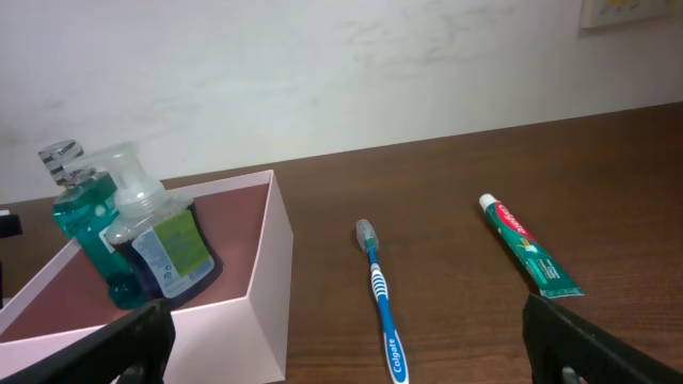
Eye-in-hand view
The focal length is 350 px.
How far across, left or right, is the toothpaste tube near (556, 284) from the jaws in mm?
178 right
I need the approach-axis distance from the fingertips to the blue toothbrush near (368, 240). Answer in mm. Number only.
239
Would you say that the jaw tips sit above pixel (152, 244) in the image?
no
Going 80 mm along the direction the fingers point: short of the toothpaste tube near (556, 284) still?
yes
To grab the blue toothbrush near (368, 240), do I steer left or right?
right
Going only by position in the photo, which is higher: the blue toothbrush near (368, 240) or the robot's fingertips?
the blue toothbrush near (368, 240)
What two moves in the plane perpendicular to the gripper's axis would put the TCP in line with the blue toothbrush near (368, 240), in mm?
30 right; 128 down
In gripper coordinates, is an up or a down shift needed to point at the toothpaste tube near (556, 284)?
down
